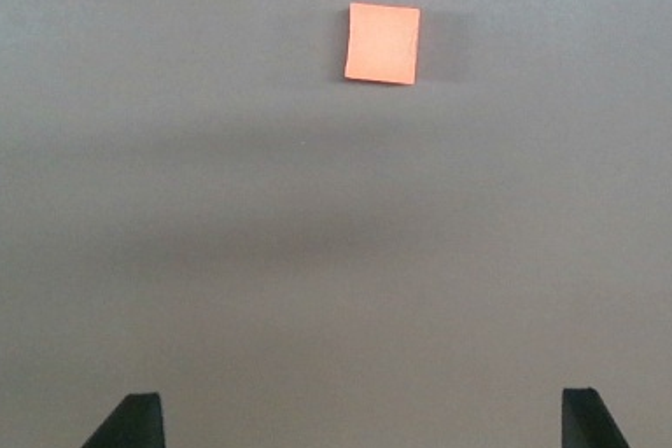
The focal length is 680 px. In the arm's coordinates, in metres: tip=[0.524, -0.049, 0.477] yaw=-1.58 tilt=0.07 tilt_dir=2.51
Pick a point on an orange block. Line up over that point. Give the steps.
Orange block: pixel (382, 44)
Where the gripper would land: (414, 127)
Error right in the picture ≈ -0.026 m
Error up in the picture ≈ 0.078 m
Picture right, in the arm's axes = (cos(yaw), sin(yaw)) = (cos(-1.58), sin(-1.58)) = (-0.009, -1.000)
Picture up, in the arm's axes = (-sin(yaw), cos(yaw)) = (1.000, -0.009)
Move = error right × picture right + error up × picture up = -0.026 × (-0.009, -1.000) + 0.078 × (1.000, -0.009) = (0.078, 0.025) m
New position = tip + move = (0.524, -0.049) + (0.078, 0.025) = (0.602, -0.024) m
Distance to move = √(0.078² + 0.025²) = 0.082 m
Already lined up (within 0.02 m)? 0.082 ≥ 0.02, so no
